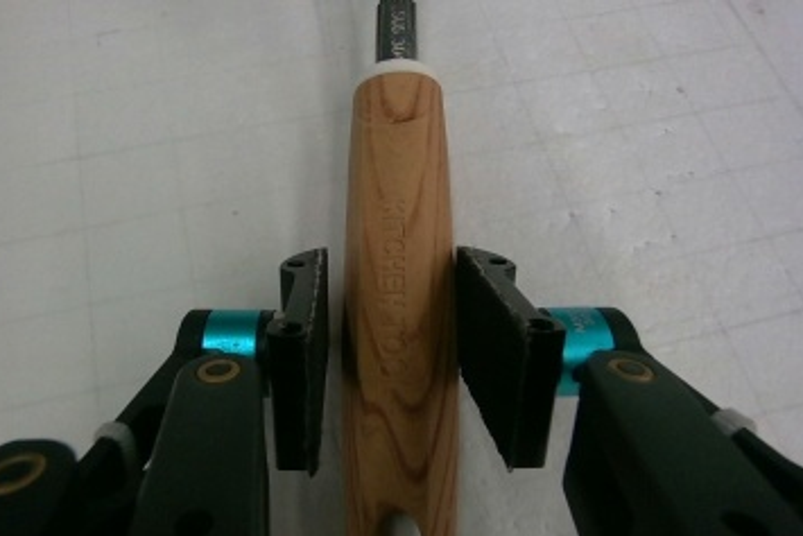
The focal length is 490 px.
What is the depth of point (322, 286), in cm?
8.7
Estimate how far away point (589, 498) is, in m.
0.06
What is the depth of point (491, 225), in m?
0.12
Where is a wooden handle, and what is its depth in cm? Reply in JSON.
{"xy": [399, 394], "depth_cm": 8.0}
